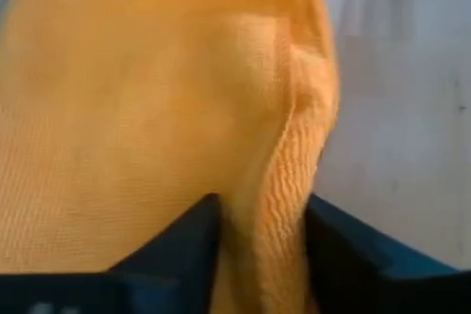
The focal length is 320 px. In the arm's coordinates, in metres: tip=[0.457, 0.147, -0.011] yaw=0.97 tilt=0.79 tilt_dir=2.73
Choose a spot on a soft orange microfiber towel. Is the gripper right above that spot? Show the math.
Soft orange microfiber towel: pixel (128, 122)
Spot straight below the gripper: (258, 206)
Gap right in the image ≈ -0.047 m
Gap up in the image ≈ 0.031 m
Image right, in the arm's axes = (cos(yaw), sin(yaw)) = (cos(0.97), sin(0.97)) = (0.565, 0.825)
Image up, in the arm's axes = (-sin(yaw), cos(yaw)) = (-0.825, 0.565)
Move = gap right × image right + gap up × image up = -0.047 × (0.565, 0.825) + 0.031 × (-0.825, 0.565) = (-0.052, -0.021) m
Goal = tip + move = (0.457, 0.147) + (-0.052, -0.021) = (0.405, 0.126) m
Distance to move = √((-0.052)² + (-0.021)²) = 0.056 m
Lined up (within 0.02 m)? 0.056 ≥ 0.02, so no
